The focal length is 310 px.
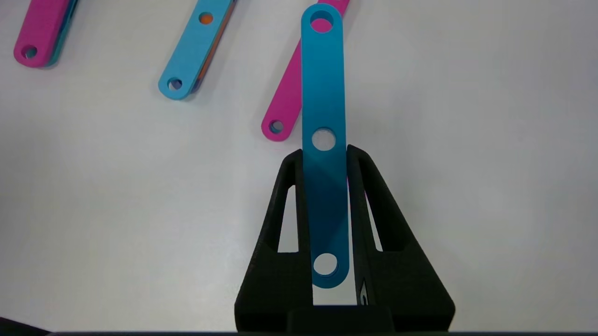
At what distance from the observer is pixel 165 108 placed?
20.1 centimetres

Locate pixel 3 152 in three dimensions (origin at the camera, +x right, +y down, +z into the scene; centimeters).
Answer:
(-18.8, -1.2, 19.1)

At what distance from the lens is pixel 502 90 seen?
0.217 metres

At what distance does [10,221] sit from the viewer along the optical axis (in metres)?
0.186

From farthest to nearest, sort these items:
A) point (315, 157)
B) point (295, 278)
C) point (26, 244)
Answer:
point (26, 244) → point (315, 157) → point (295, 278)

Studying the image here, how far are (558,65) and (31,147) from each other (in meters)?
0.369

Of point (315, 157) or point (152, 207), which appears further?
point (152, 207)

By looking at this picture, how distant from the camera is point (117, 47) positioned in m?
0.204

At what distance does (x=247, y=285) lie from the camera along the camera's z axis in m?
0.078

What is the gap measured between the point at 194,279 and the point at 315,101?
0.438ft

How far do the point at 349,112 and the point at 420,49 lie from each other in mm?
71

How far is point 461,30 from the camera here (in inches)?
8.73

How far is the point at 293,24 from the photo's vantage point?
0.214 meters

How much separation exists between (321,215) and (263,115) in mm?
102

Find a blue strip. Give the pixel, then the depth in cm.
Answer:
[323, 70], 13.1 cm

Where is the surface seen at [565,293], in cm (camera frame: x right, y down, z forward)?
(17.5, 8.1, 20.0)

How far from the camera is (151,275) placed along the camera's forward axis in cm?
18.6
